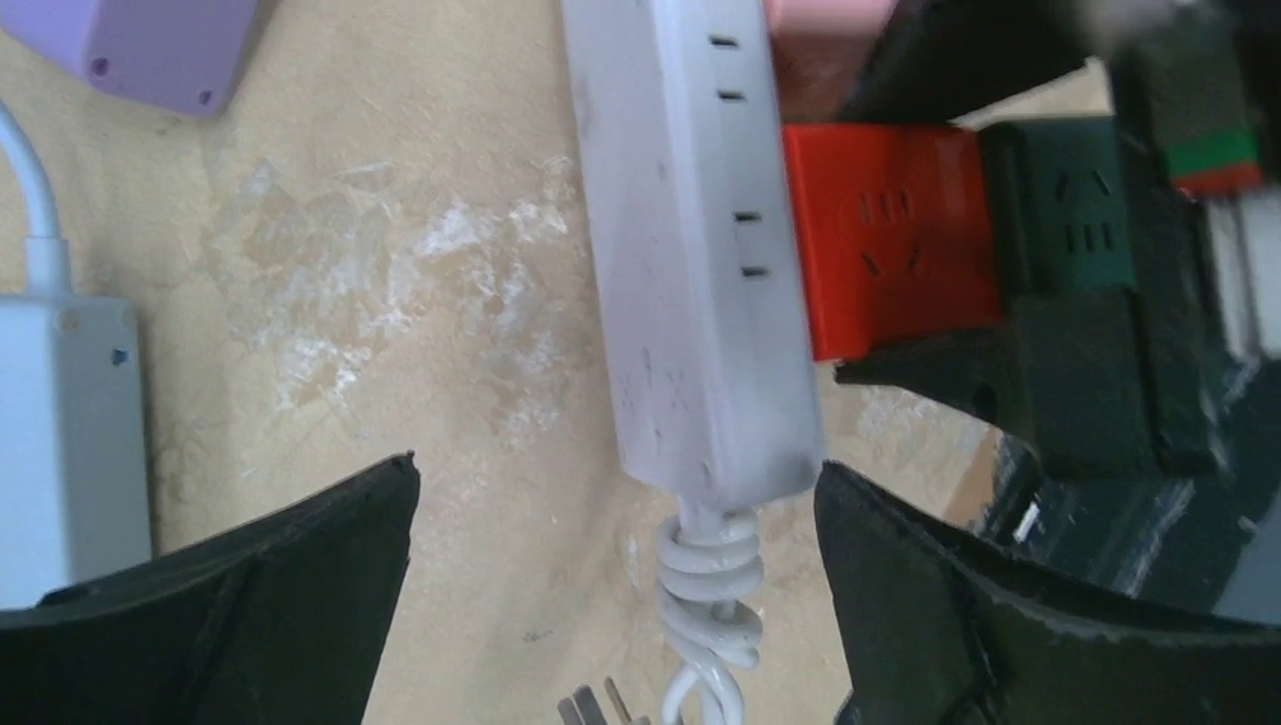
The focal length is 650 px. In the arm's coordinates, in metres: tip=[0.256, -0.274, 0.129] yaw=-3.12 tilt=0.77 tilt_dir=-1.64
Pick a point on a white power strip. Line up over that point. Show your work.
White power strip: at (718, 422)
Where the gripper would land: (600, 405)
Offset right in the image: about 0.022 m
Offset up in the image: about 0.013 m, ignoring height (the point only appears below the landing spot because of the viewpoint)
Image right, in the arm's axes = (cos(yaw), sin(yaw)) = (cos(-3.12), sin(-3.12)) = (-1.000, -0.022)
Image up, in the arm's axes = (-sin(yaw), cos(yaw)) = (0.022, -1.000)
Move = offset right * image right + offset up * image up = 0.022 * (-1.000, -0.022) + 0.013 * (0.022, -1.000) = (-0.022, -0.013) m
New position = tip + move = (0.256, -0.274) + (-0.022, -0.013) = (0.234, -0.287) m
Length of the move = sqrt((-0.022)^2 + (-0.013)^2) = 0.026 m
Lined up before the move (within 0.02 m)? 0.026 >= 0.02, so no
